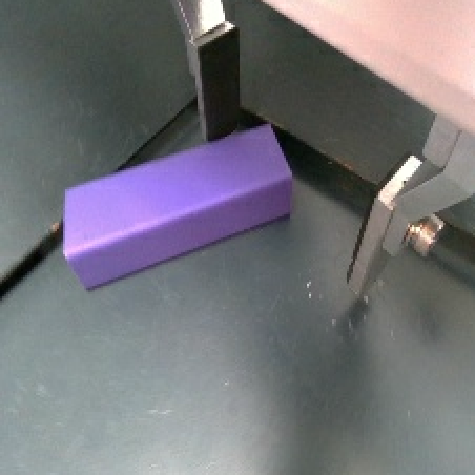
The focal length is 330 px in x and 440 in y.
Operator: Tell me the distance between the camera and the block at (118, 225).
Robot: Close to 13.9 centimetres.
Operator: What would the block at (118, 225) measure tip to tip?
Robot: Around 10.0 centimetres, longest side.
